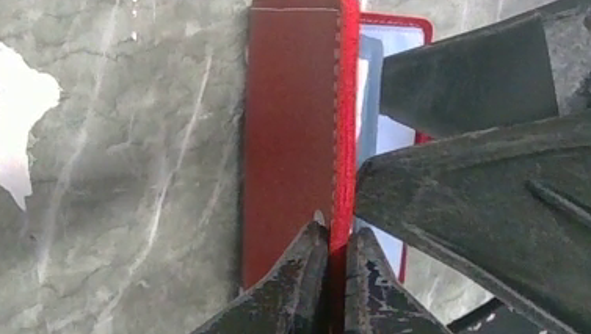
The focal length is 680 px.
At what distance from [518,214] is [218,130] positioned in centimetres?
10.1

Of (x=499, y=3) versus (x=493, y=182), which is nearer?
(x=493, y=182)

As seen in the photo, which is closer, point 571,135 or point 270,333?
point 270,333

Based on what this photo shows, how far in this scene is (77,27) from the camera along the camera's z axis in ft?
0.565

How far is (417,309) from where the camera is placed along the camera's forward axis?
0.096 meters

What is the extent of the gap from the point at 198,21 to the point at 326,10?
0.063 metres

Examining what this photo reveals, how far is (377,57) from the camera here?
18.6cm

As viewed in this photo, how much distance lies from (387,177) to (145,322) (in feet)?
0.339

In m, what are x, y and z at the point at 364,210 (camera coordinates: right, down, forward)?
(0.014, 0.009, 0.136)

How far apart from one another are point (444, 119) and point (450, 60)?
0.018m

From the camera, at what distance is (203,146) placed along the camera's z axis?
0.202 metres

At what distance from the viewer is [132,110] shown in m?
0.186

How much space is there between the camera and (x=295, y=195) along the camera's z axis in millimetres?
165

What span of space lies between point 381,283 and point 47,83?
105 millimetres

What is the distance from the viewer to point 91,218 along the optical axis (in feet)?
0.611

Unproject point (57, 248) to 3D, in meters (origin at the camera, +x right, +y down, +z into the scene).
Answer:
(-0.061, 0.021, 0.182)

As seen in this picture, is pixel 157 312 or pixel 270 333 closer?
pixel 270 333

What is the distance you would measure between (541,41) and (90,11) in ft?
0.388

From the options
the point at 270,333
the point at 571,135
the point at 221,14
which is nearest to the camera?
the point at 270,333

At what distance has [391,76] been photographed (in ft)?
0.618

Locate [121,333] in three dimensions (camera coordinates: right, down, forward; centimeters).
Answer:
(-4.9, 4.7, 19.9)

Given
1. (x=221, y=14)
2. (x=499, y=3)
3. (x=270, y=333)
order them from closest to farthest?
(x=270, y=333) → (x=221, y=14) → (x=499, y=3)

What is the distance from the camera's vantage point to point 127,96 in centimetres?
18.5
